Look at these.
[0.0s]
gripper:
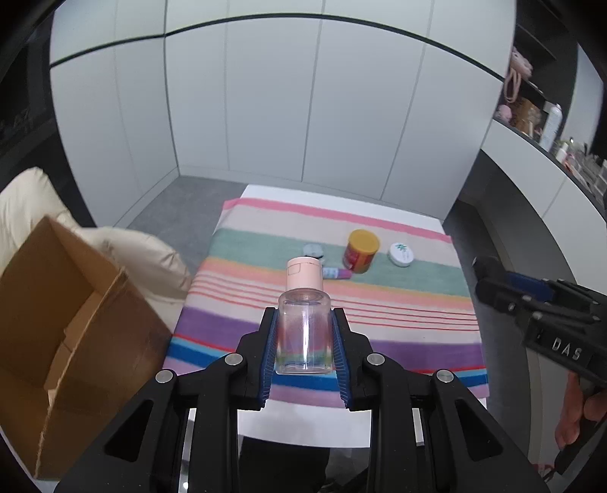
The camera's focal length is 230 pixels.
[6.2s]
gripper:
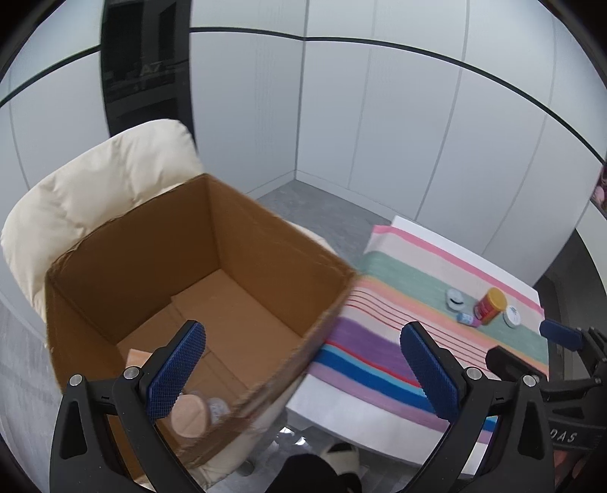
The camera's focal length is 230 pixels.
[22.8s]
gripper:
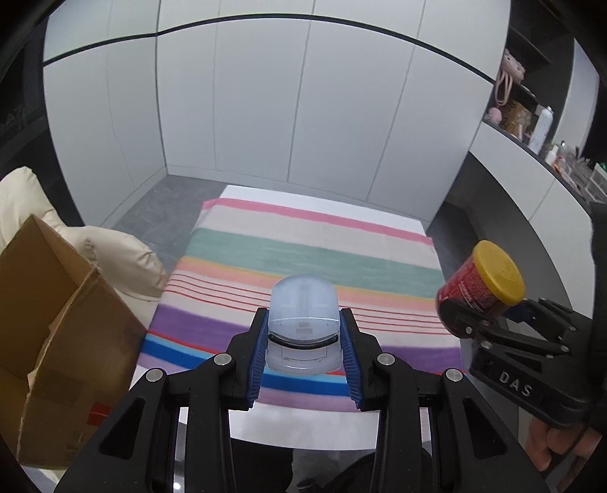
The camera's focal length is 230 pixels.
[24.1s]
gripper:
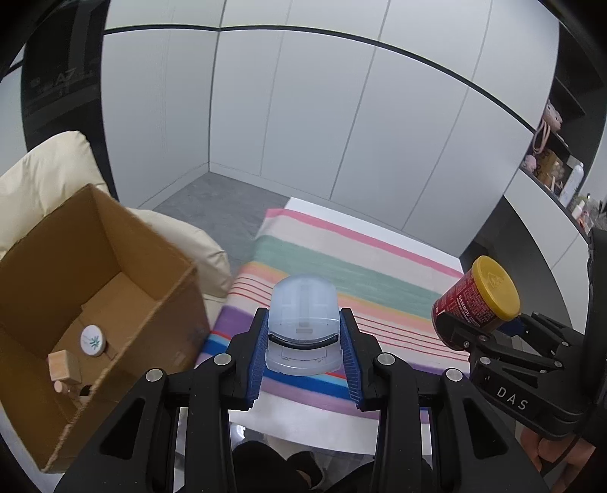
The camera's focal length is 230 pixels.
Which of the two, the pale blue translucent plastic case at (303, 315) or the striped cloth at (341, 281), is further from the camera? striped cloth
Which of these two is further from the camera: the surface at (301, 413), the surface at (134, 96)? surface at (134, 96)
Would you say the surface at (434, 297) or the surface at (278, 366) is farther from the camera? surface at (434, 297)
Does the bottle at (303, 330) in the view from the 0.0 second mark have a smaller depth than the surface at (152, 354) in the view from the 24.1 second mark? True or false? True
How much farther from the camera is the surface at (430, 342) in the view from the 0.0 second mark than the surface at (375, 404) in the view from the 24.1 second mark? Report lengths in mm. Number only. 279
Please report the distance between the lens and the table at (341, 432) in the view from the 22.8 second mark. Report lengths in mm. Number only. 250
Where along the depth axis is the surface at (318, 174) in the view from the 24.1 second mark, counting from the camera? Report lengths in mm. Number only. 1275
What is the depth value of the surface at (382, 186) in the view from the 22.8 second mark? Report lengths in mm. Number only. 1197
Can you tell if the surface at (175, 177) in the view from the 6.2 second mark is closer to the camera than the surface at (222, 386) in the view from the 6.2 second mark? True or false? False
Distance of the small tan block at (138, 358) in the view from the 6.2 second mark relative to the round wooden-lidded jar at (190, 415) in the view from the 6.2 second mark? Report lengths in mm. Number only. 125
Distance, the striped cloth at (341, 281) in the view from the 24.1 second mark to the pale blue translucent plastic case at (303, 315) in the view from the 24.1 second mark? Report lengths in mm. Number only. 354
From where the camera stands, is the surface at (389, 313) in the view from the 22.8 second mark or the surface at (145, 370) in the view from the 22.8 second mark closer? surface at (145, 370) in the view from the 22.8 second mark
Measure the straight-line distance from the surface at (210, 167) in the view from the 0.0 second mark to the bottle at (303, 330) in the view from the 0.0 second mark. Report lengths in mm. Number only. 1517
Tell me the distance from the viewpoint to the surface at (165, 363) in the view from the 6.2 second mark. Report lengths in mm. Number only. 69
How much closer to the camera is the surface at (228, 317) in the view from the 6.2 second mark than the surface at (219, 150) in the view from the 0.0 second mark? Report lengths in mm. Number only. 856
